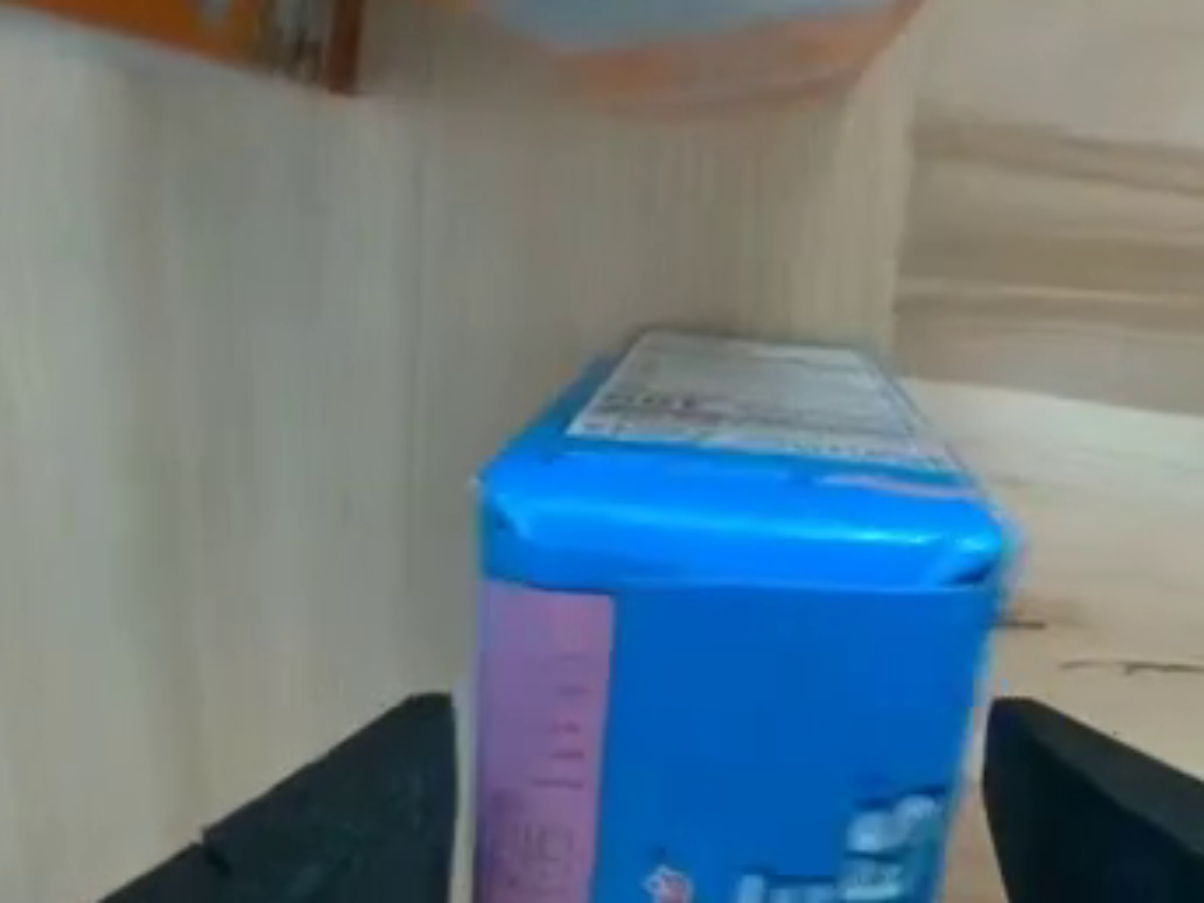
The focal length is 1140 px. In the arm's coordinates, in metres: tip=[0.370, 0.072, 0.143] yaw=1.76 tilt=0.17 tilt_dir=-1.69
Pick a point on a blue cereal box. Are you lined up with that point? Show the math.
Blue cereal box: pixel (736, 838)
Where the gripper would land: (742, 748)
Error right in the image: about 0.001 m
Error up in the image: about -0.001 m
Image right, in the arm's axes = (cos(yaw), sin(yaw)) = (cos(1.76), sin(1.76)) = (-0.188, 0.982)
Image up, in the arm's axes = (-sin(yaw), cos(yaw)) = (-0.982, -0.188)
Move = error right * image right + error up * image up = 0.001 * (-0.188, 0.982) + (-0.001) * (-0.982, -0.188) = (0.001, 0.001) m
New position = tip + move = (0.370, 0.072) + (0.001, 0.001) = (0.371, 0.073) m
Length of the move = sqrt(0.001^2 + 0.001^2) = 0.001 m
Lined up (within 0.02 m)? 0.001 < 0.02, so yes
